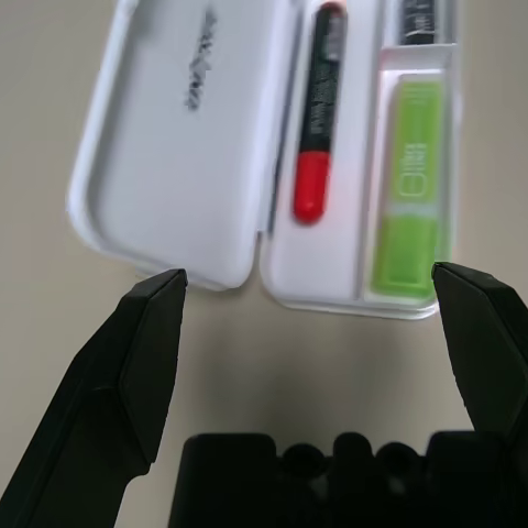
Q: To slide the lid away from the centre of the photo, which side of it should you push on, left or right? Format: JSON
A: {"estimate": "right"}
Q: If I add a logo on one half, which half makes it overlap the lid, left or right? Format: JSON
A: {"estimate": "left"}
